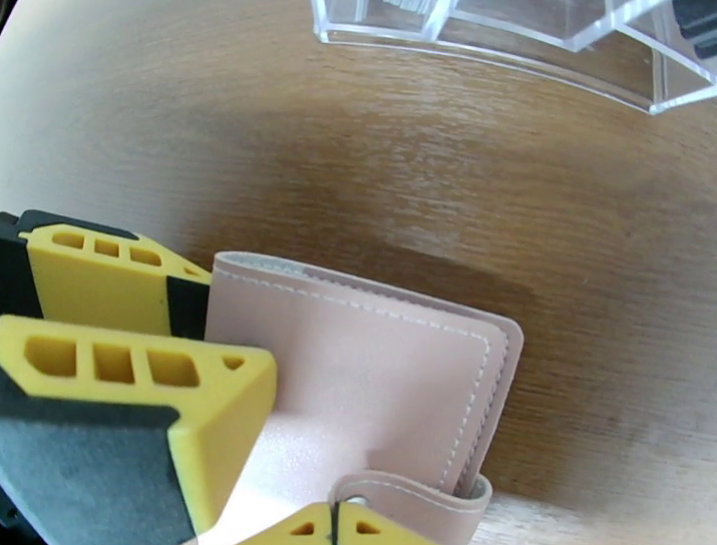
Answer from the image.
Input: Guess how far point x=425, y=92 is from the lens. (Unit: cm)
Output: Its depth is about 9.9cm.
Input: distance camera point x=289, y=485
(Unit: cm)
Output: The depth is 10.2cm.
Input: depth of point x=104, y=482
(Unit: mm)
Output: Close to 52mm.
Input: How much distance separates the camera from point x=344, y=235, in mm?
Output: Estimated at 109mm.
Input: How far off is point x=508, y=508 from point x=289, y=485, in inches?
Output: Straight line: 2.5in.
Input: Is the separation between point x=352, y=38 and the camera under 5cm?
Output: no
